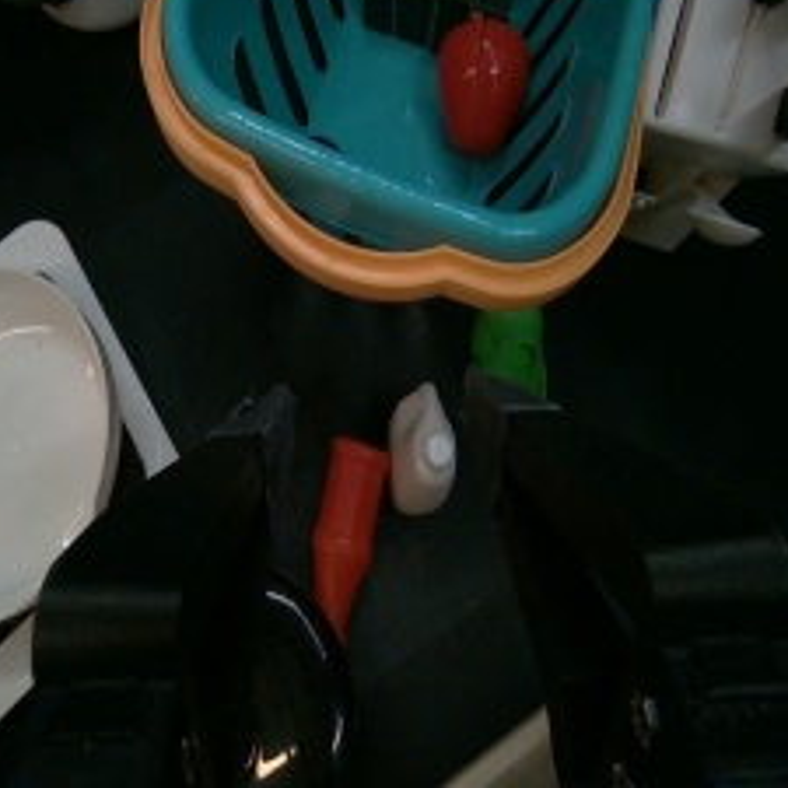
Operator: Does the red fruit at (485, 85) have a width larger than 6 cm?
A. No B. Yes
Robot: A
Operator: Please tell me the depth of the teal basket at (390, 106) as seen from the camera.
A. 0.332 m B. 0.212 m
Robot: A
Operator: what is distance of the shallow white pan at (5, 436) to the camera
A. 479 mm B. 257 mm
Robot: B
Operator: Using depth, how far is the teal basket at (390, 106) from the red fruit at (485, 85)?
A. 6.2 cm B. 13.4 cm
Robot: A
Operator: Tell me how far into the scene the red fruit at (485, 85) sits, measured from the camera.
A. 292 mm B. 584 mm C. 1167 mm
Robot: A
